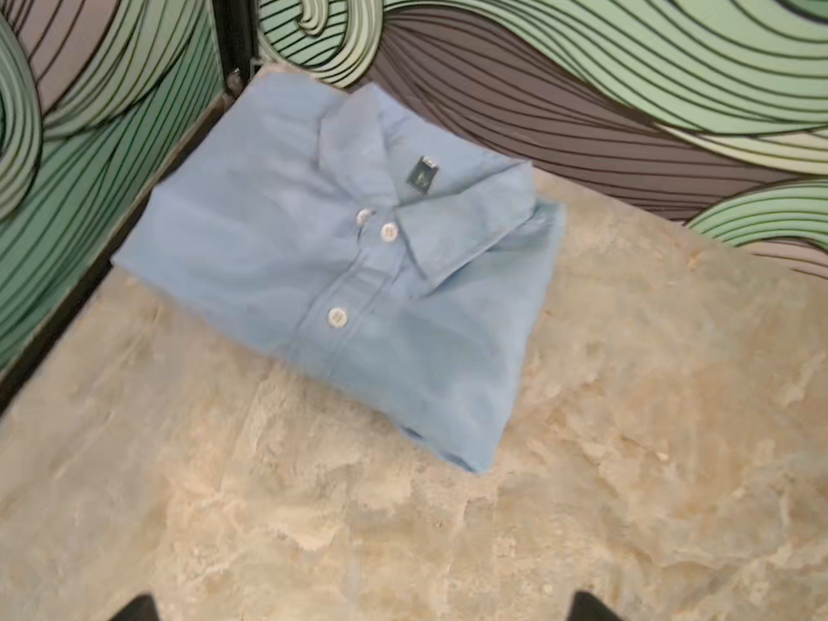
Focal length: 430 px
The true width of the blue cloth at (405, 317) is 0.241 m.
